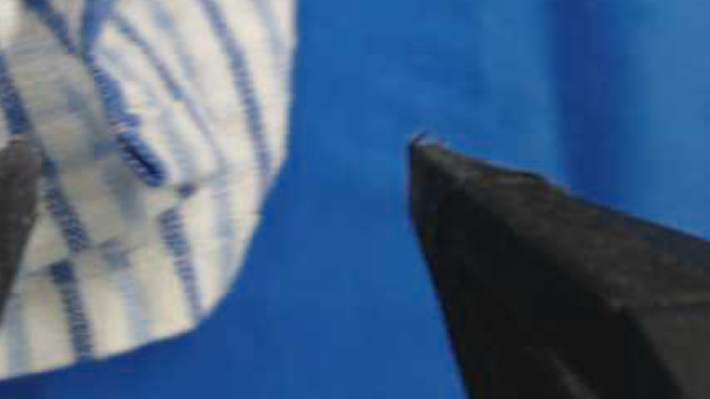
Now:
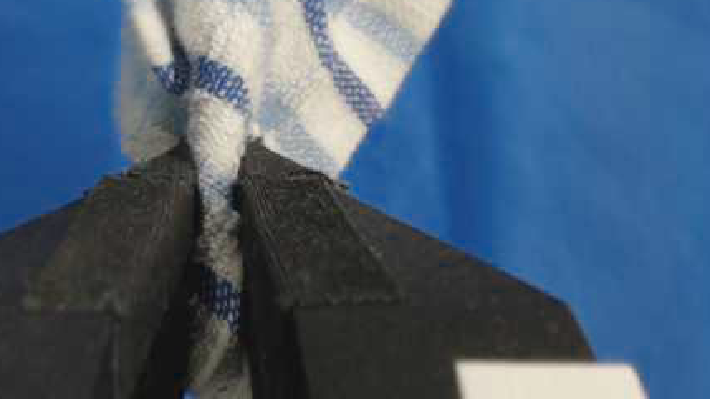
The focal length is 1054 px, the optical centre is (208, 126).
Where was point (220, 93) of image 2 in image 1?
moved
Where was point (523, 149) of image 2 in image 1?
[676, 74]
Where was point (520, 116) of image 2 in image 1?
[670, 34]
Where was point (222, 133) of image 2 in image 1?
moved
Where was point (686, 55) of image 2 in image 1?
out of view
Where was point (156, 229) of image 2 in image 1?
on the gripper
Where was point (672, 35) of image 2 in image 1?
out of view
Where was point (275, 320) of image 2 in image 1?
on the gripper
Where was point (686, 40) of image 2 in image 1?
out of view
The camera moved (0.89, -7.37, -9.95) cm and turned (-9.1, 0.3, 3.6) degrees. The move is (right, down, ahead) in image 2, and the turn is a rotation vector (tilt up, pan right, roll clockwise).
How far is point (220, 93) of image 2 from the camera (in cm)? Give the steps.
Same point in image 1: it moved, so can't triangulate
Depth by eye ≈ 13.2 cm
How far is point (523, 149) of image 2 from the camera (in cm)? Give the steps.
Same point in image 1: (676, 74)
Lens distortion: small
Without the rotation = (676, 74) rotated by (9.1, -0.3, -3.6) degrees = (670, -126)
Parallax in y = -126 − 149 = -275 px
Pixels from centre = -126 − 126 = -252 px
Depth = (focal length × move down − pixels from centre × move ahead) / parallax = (1054 × (-7.37) − (-252) × (-9.95)) / (-275) = (-7767.98 − 2507.4) / (-275) = -10275.38 / (-275) = 37.4 cm
